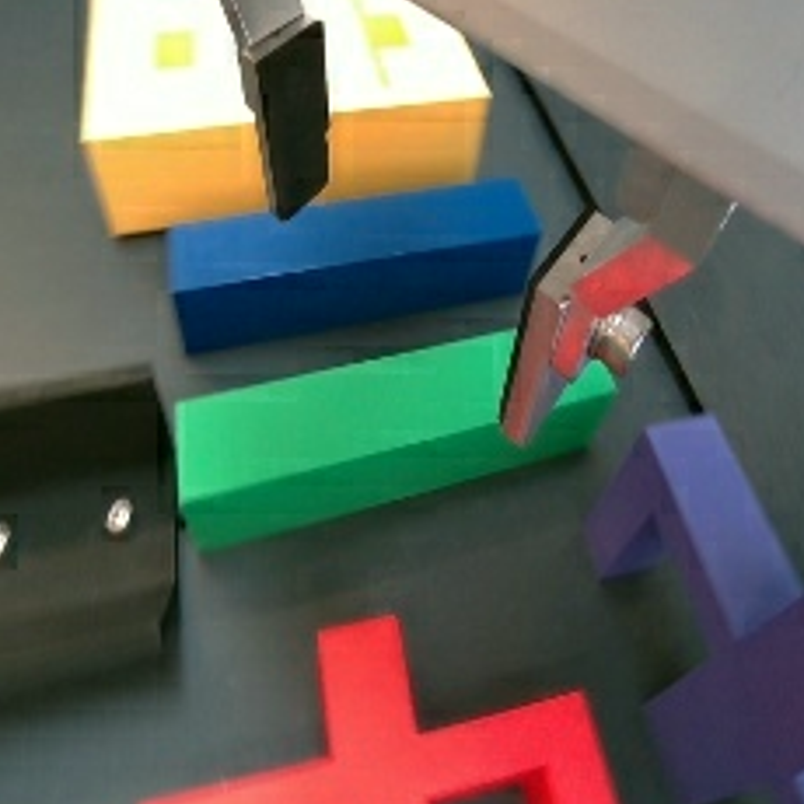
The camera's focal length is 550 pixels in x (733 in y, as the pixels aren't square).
**How big is the blue bar along its longest side, in mm? Roughly is fine. Format: JSON**
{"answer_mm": 194}

**Please report the distance between the lens and the blue bar. Report lengths in mm. Roughly is fine. Format: JSON**
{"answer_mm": 269}

